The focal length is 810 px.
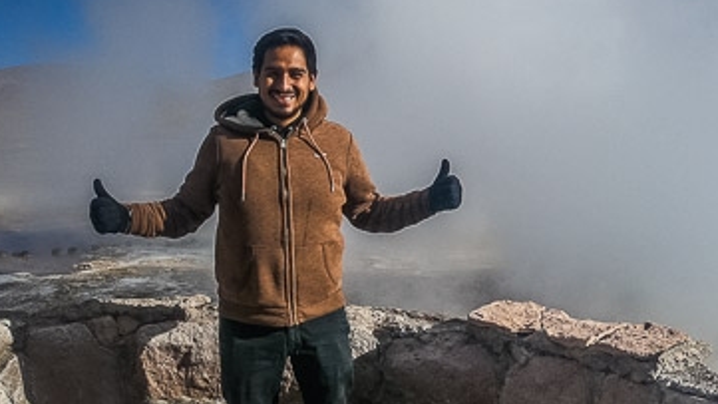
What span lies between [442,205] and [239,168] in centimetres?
59

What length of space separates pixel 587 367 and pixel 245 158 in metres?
1.17

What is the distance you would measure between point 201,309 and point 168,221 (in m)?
0.68

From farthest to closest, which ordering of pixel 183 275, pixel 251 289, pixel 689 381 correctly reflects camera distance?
1. pixel 183 275
2. pixel 251 289
3. pixel 689 381

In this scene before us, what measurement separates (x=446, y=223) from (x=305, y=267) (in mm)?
12205

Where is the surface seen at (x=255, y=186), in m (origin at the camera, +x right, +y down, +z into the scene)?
(-0.28, -0.05, 2.46)

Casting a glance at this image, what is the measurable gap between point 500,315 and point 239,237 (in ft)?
2.92

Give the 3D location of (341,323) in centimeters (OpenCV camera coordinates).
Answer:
(-4, 37, 257)

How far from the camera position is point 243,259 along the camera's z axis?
2.47 meters

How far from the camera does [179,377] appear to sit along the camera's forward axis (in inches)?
121

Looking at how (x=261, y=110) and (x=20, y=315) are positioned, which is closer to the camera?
(x=261, y=110)

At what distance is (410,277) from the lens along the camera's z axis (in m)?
10.6

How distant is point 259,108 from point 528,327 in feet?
3.56

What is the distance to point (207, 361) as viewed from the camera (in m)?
3.05

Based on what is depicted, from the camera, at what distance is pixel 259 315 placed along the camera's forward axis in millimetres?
2468

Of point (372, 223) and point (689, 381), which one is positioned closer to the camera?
point (689, 381)

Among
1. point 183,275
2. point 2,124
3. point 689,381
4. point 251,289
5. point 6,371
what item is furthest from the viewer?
point 2,124

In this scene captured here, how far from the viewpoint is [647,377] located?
2.17 meters

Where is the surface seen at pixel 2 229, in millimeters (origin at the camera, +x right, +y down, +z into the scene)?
(-5925, 463, 15562)

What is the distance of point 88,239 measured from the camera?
1406cm

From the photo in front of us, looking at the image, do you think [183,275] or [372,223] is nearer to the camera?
[372,223]

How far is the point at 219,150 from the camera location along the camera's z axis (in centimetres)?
251

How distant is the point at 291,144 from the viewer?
251cm
